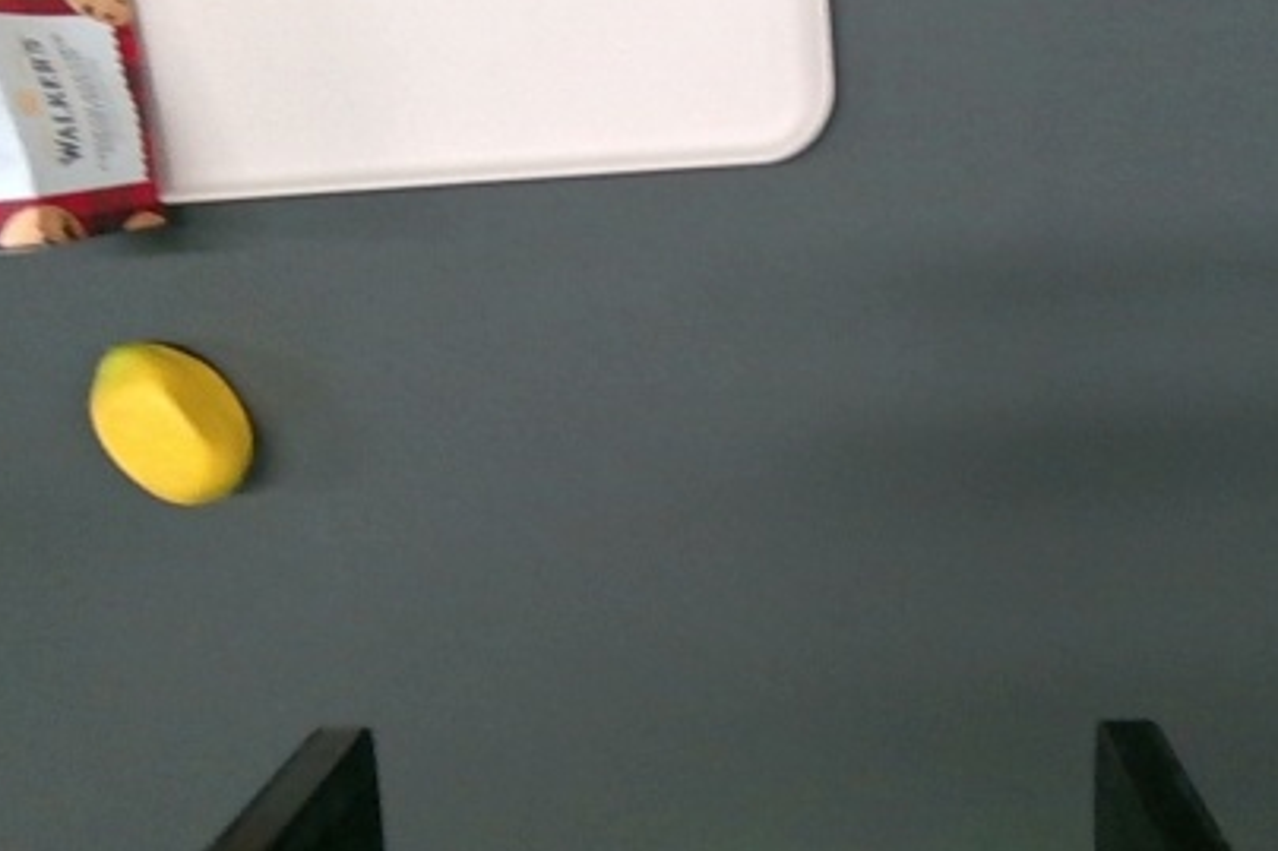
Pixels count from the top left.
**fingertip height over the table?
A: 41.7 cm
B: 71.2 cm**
A

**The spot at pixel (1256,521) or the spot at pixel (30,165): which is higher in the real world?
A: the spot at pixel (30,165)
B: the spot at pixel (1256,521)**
A

